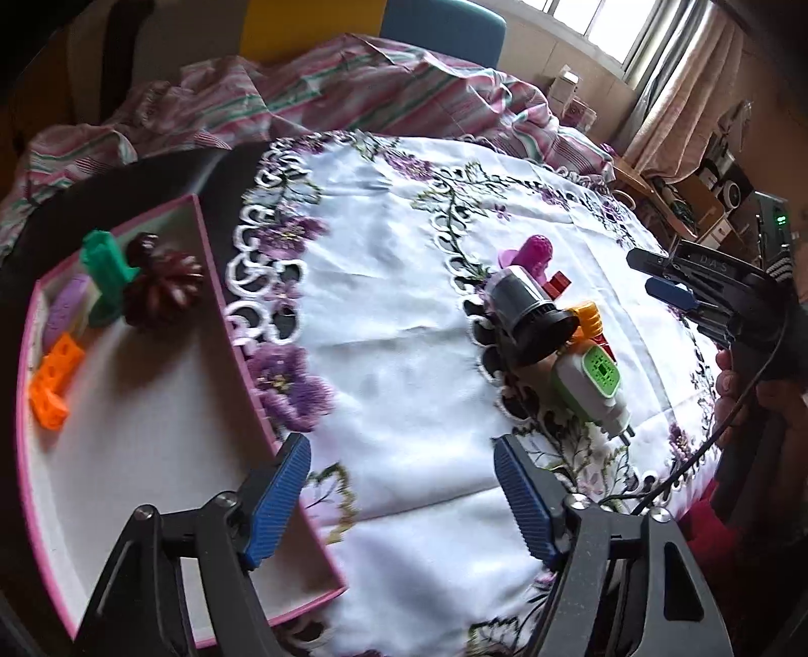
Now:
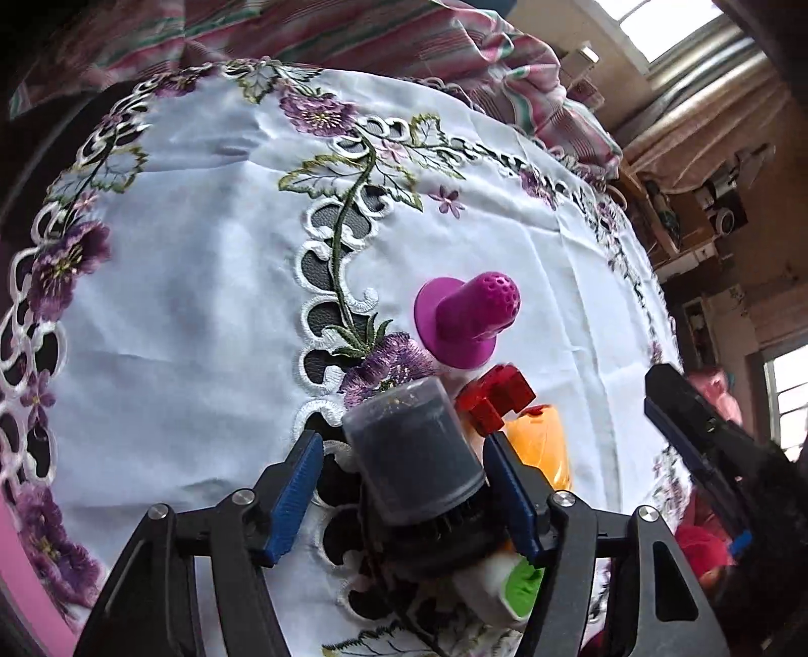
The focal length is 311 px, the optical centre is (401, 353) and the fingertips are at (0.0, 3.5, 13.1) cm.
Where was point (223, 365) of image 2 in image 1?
[414, 281]
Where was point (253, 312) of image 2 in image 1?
[422, 260]
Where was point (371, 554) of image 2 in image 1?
[510, 375]
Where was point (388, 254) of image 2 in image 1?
[479, 239]
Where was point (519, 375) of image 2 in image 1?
[560, 274]
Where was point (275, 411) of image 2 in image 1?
[446, 299]
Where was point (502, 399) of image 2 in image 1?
[558, 285]
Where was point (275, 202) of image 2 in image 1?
[413, 214]
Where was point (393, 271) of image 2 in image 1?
[484, 246]
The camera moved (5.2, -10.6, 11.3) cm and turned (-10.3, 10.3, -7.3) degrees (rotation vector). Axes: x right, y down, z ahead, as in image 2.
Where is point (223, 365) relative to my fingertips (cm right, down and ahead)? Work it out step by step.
Match in image 1: (414, 281)
Lens distortion: too large to triangulate
Estimated depth ≈ 11.3 cm
Right of the camera ≈ -7.3 cm
Down from the camera ≈ 0.5 cm
From the fingertips = (right, down, depth) - fingertips = (-7.3, 0.5, 11.3) - (0.0, 3.5, 13.1) = (-7.3, -3.0, -1.8) cm
Is that point where the fingertips would close? no
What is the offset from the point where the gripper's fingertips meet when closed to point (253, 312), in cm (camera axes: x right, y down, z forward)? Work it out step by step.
Match in image 1: (422, 260)
Lens distortion: too large to triangulate
Estimated depth ≈ 12.6 cm
Right of the camera ≈ -6.6 cm
Down from the camera ≈ -1.8 cm
From the fingertips = (right, down, depth) - fingertips = (-6.6, -1.8, 12.6) - (0.0, 3.5, 13.1) = (-6.6, -5.3, -0.5) cm
Is that point where the fingertips would close? no
